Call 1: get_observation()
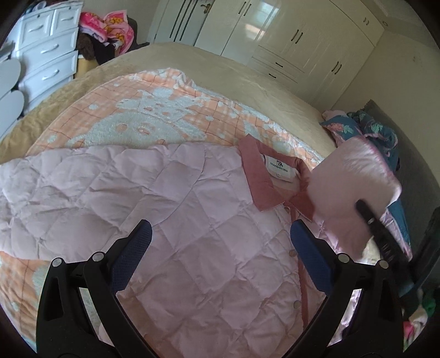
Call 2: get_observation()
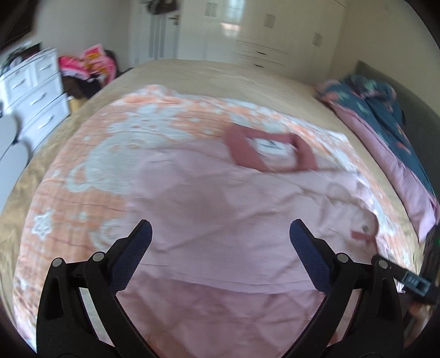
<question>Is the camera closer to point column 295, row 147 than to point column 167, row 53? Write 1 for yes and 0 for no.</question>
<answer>1</answer>
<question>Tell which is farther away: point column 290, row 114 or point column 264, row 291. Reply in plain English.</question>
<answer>The more distant is point column 290, row 114.</answer>
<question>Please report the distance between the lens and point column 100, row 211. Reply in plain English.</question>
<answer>Point column 100, row 211 sits about 228 mm away.</answer>
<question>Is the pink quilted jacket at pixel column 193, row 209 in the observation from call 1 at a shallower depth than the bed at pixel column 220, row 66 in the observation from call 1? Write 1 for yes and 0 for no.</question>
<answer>1</answer>
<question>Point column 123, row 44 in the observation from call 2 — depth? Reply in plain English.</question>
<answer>Point column 123, row 44 in the observation from call 2 sits about 1839 mm away.</answer>
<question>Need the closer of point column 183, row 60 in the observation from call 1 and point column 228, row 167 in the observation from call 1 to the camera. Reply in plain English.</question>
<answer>Point column 228, row 167 in the observation from call 1, it seems.</answer>
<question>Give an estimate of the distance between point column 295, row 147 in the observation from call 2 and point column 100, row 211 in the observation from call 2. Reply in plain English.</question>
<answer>About 465 mm, straight-line.</answer>
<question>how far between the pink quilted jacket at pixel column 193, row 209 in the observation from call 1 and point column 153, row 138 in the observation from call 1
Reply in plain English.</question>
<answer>Somewhere around 180 mm.</answer>
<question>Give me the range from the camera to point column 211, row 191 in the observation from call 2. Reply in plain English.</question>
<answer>That's 230 mm.</answer>
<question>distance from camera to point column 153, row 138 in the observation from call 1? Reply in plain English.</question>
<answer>I'd say 322 mm.</answer>
